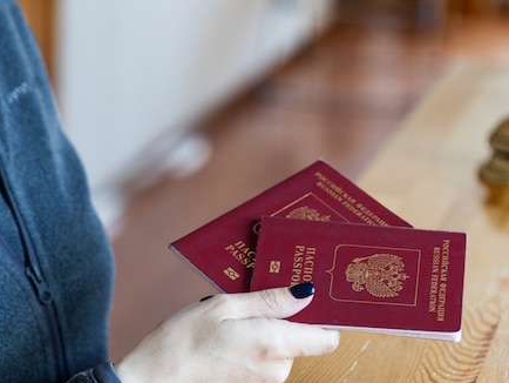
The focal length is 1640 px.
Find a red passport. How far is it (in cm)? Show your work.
Pixel: (279, 200)
Edges: (183, 259), (359, 188)
Apparent span = √((359 - 183)² + (259 - 188)²) = 190 px
True span ≈ 11.9 cm
Depth = focal length · true span / apparent span = 1640 · 11.9 / 190 = 102.7 cm
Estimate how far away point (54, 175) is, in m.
1.19
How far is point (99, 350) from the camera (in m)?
1.23
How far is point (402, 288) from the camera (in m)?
0.97
